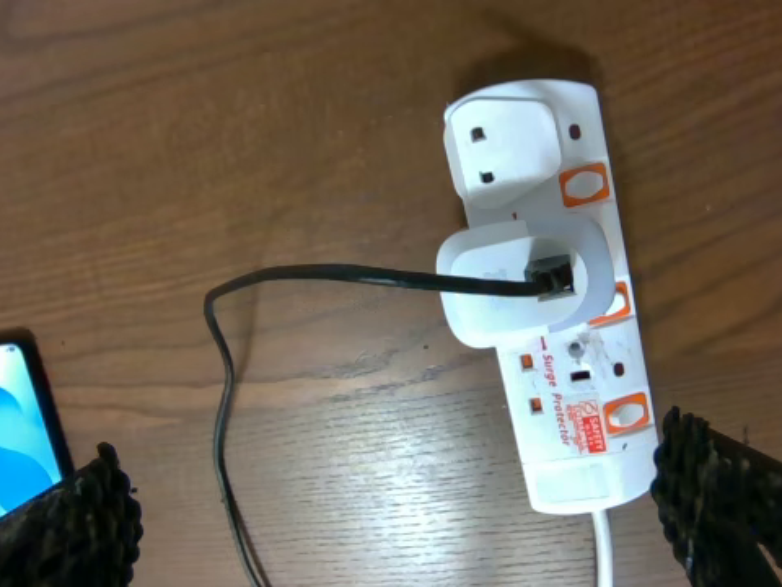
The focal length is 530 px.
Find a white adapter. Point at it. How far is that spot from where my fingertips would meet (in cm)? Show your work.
Where the fingertips would meet: at (375, 485), depth ≈ 9.5 cm
White adapter: at (523, 139), depth ≈ 22.4 cm
Ahead = object depth − fingertip depth = 22.4 − 9.5 = 12.9 cm
Right of the fingertips ≈ 6.3 cm
Down from the fingertips ≈ -9.9 cm
Straight-line distance = √(ahead² + right² + down²) = √(12.9² + 6.3² + (-9.9)²) = 17.4 cm
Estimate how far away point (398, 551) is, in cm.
31.6
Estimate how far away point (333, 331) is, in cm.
29.5
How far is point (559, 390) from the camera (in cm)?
24.7
